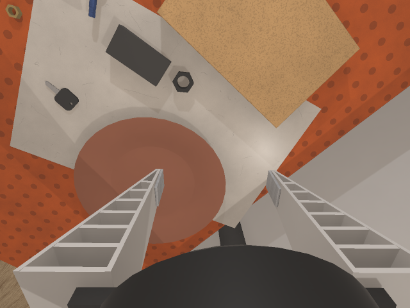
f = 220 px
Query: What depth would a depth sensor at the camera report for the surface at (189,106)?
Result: Measured from the camera, the surface at (189,106) is 33.1 cm away.
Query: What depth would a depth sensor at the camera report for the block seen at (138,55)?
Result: Measured from the camera, the block seen at (138,55) is 28.1 cm away.
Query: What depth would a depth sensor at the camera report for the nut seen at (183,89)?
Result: Measured from the camera, the nut seen at (183,89) is 30.7 cm away.
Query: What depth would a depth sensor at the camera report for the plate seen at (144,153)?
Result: Measured from the camera, the plate seen at (144,153) is 35.6 cm away.
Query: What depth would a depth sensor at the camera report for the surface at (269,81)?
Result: Measured from the camera, the surface at (269,81) is 29.0 cm away.
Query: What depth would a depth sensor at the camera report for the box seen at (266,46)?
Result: Measured from the camera, the box seen at (266,46) is 27.2 cm away.
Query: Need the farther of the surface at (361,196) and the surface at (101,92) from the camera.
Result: Checking the surface at (361,196) against the surface at (101,92), the farther from the camera turns out to be the surface at (361,196).
